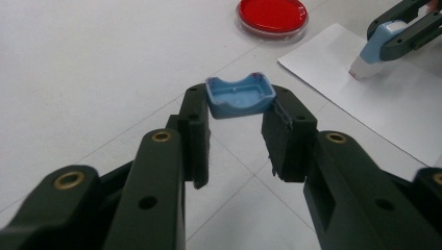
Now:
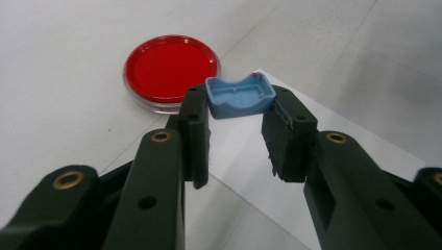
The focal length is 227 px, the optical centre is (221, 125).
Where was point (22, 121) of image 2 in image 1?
[165, 34]
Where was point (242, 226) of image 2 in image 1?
[323, 111]
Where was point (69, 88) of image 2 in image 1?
[194, 19]
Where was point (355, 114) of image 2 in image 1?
[417, 61]
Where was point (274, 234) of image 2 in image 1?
[347, 120]
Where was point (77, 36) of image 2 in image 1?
out of view
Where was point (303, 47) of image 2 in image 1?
[374, 13]
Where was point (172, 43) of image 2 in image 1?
out of view
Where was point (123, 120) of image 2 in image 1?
[234, 42]
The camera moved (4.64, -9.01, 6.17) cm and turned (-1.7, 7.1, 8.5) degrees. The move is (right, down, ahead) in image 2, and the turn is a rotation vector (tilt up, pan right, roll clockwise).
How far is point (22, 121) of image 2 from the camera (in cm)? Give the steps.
Match in image 1: (165, 34)
Lens distortion: small
Without the rotation = (165, 34) rotated by (1.7, -7.1, -8.5) degrees = (119, 34)
Shift in x = 119 - 22 = 97 px
Pixels from centre = 119 - 221 = -102 px
Depth = (focal length × move right - pixels from centre × move ahead) / shift = (227 × 4.64 - (-102) × 6.17) / 97 = (1053.28 - (-629.34)) / 97 = 1682.62 / 97 = 17.3 cm
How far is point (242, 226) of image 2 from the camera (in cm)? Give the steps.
Match in image 1: (323, 111)
Lens distortion: small
Without the rotation = (323, 111) rotated by (1.7, -7.1, -8.5) degrees = (288, 93)
Shift in y = 93 - 226 = -133 px
Pixels from centre = 93 - 125 = -32 px
Depth = (focal length × move down - pixels from centre × move ahead) / shift = (227 × (-9.01) - (-32) × 6.17) / (-133) = (-2045.27 - (-197.44)) / (-133) = -1847.83 / (-133) = 13.9 cm
